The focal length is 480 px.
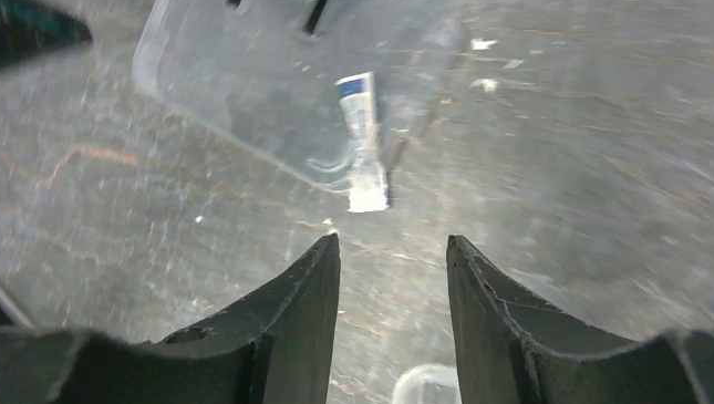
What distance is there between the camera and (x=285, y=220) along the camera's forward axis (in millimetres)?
320

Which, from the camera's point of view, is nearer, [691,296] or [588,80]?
[691,296]

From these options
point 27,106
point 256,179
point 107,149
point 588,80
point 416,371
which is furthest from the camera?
point 27,106

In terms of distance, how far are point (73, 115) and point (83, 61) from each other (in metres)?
0.048

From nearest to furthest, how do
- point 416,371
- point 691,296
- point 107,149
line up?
point 691,296 → point 416,371 → point 107,149

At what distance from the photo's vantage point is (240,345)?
67mm

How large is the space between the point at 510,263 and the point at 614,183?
0.067 meters

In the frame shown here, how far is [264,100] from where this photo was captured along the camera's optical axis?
335 millimetres

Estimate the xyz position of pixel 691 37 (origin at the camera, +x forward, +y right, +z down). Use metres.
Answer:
(0.220, 0.165, -0.082)

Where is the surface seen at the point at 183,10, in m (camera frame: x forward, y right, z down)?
(0.378, -0.134, -0.149)

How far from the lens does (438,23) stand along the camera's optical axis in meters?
0.281

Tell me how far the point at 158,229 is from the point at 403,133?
204mm

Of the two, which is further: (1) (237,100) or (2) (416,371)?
(1) (237,100)

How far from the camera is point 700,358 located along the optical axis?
31 mm

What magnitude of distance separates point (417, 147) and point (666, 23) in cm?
14.4

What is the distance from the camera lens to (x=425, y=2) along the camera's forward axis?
0.938ft

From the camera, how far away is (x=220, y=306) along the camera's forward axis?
0.338 m

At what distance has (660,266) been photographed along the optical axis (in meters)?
0.220

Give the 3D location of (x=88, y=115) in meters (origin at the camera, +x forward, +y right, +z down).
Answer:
(0.417, -0.224, -0.073)

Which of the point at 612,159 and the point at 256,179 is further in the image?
the point at 256,179

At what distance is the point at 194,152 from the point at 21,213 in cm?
20.2

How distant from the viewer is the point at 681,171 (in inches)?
8.59

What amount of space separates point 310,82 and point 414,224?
0.393 ft
